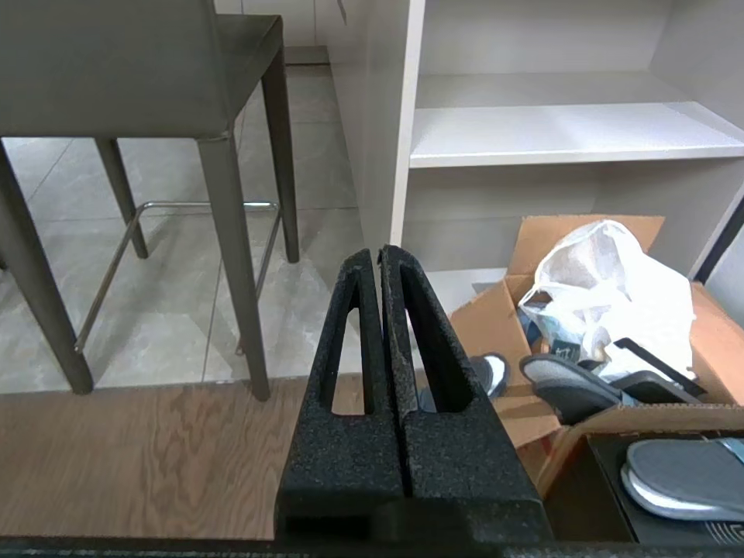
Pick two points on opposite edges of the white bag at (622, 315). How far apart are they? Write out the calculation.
True span ≈ 26.8 cm
Edge pixels: (549, 253), (694, 375)
Apparent span = √((694 − 549)² + (375 − 253)²) = 189 px
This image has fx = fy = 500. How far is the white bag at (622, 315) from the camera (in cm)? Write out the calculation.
Distance from the camera = focal length × true span ÷ apparent span = 500 × 26.8 ÷ 189 = 70.9 cm
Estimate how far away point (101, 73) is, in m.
0.539
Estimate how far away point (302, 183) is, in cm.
147.8
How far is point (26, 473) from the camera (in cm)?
80.3
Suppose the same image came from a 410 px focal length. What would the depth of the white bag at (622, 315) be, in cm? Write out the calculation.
Distance from the camera = focal length × true span ÷ apparent span = 410 × 26.8 ÷ 189 = 58.1 cm
